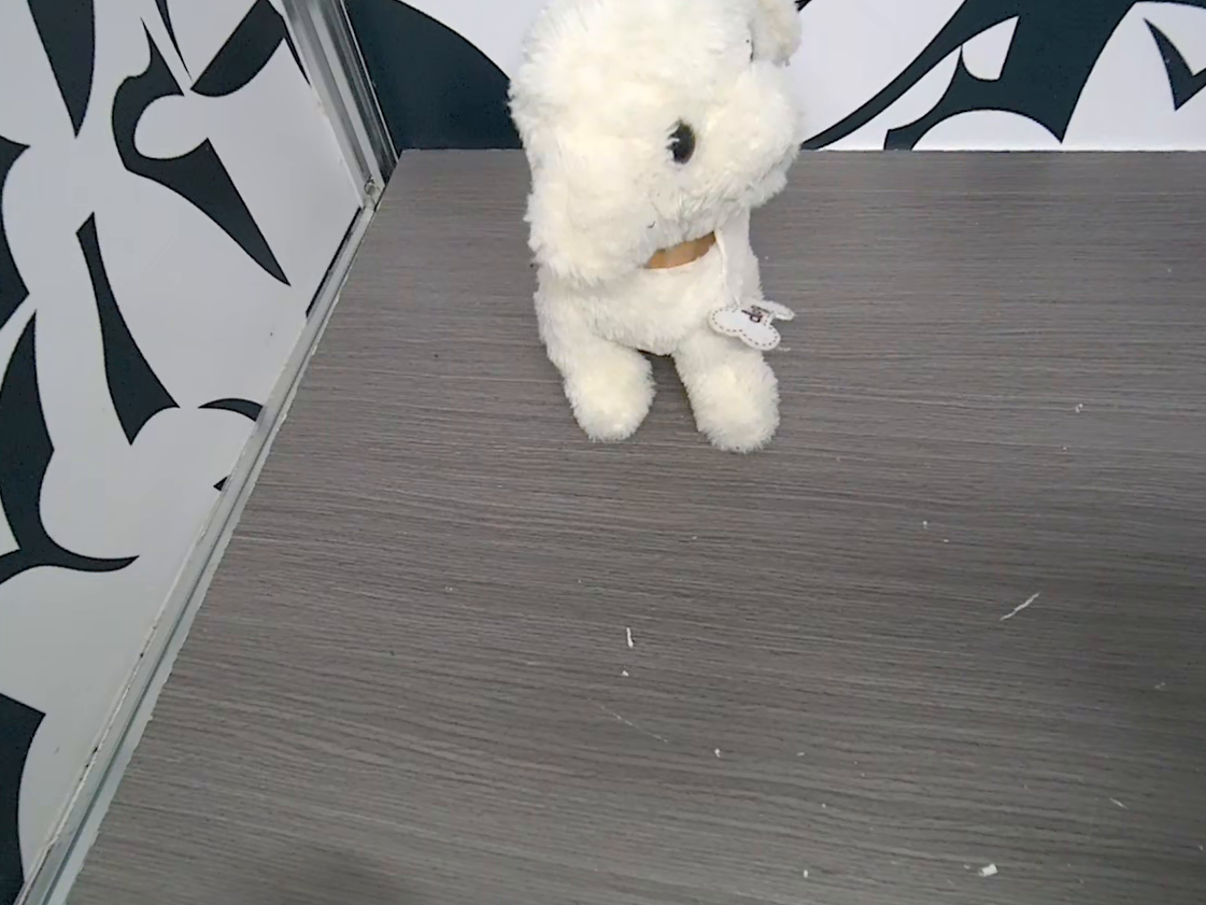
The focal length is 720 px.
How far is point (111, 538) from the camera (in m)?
0.43
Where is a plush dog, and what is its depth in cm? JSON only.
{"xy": [650, 92], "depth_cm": 25.9}
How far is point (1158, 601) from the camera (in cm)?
33.8
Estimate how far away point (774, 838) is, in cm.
30.9
